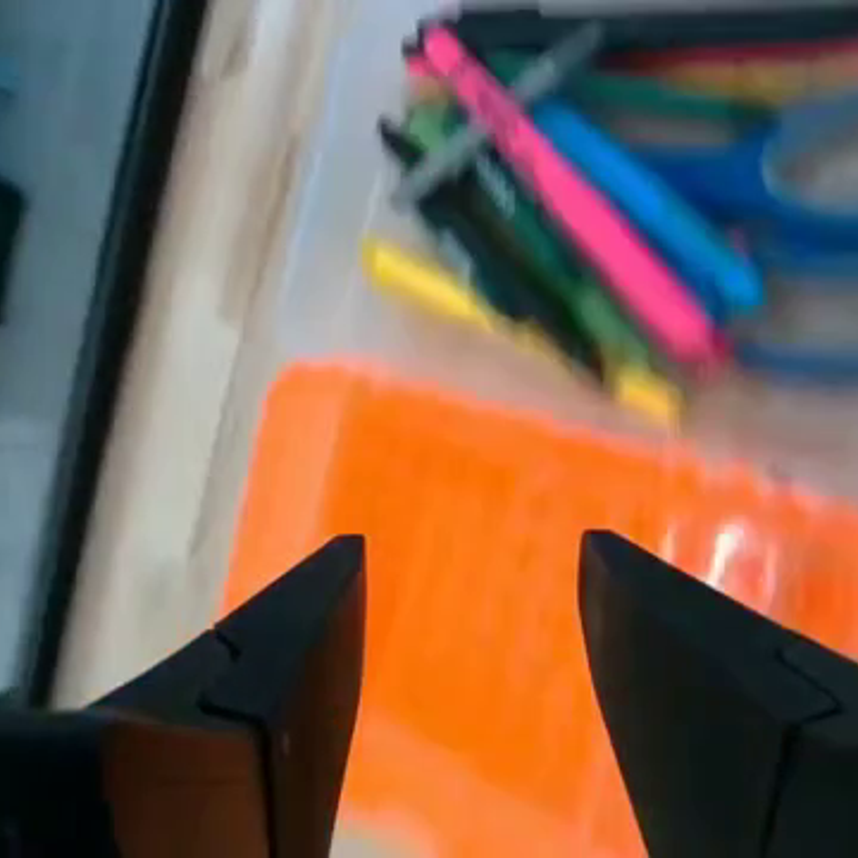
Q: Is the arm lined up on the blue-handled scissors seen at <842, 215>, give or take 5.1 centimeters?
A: no
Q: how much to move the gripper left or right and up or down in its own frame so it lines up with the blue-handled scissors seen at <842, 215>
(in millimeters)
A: 95 right, 43 up
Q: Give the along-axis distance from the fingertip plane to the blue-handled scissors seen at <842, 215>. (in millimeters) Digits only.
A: 97
